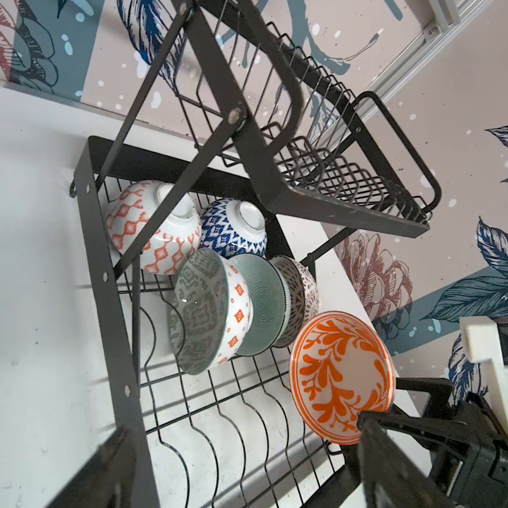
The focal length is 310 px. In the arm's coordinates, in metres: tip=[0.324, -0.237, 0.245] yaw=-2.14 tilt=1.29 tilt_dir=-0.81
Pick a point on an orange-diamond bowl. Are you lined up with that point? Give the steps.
Orange-diamond bowl: at (207, 313)
Where the gripper would land if lowered vertically: (53, 507)
Offset right in the image ~ 0.067 m
Offset up in the image ~ 0.140 m
Image right, in the arm's axes = (cos(yaw), sin(yaw)) = (cos(-2.14), sin(-2.14)) = (-0.539, -0.842)
Image up, in the arm's axes = (-sin(yaw), cos(yaw)) = (0.842, -0.539)
Move = offset right * image right + offset up * image up = 0.067 * (-0.539, -0.842) + 0.140 * (0.842, -0.539) = (0.082, -0.132) m
Goal = tip + move = (0.324, -0.237) + (0.082, -0.132) = (0.406, -0.369) m
Length of the move = sqrt(0.082**2 + (-0.132)**2) = 0.155 m
Lined up (within 0.02 m)? 0.155 >= 0.02, so no
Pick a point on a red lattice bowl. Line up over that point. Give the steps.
Red lattice bowl: at (131, 213)
Where the gripper would land if lowered vertically: (53, 507)
Offset right in the image ~ -0.026 m, ignoring height (the point only appears right of the landing spot because of the viewpoint)
Offset up in the image ~ 0.229 m
Image right, in the arm's axes = (cos(yaw), sin(yaw)) = (cos(-2.14), sin(-2.14)) = (-0.539, -0.842)
Image up, in the arm's axes = (-sin(yaw), cos(yaw)) = (0.842, -0.539)
Move = offset right * image right + offset up * image up = -0.026 * (-0.539, -0.842) + 0.229 * (0.842, -0.539) = (0.207, -0.102) m
Goal = tip + move = (0.324, -0.237) + (0.207, -0.102) = (0.531, -0.339) m
Length of the move = sqrt(0.207**2 + (-0.102)**2) = 0.231 m
Already lined up (within 0.02 m)? 0.231 >= 0.02, so no
